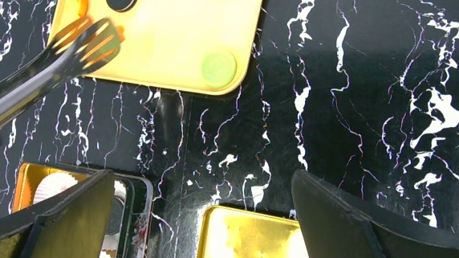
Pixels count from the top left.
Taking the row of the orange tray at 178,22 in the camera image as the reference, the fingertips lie below it.
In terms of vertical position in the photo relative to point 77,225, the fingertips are further up.
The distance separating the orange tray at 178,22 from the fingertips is 297 mm.
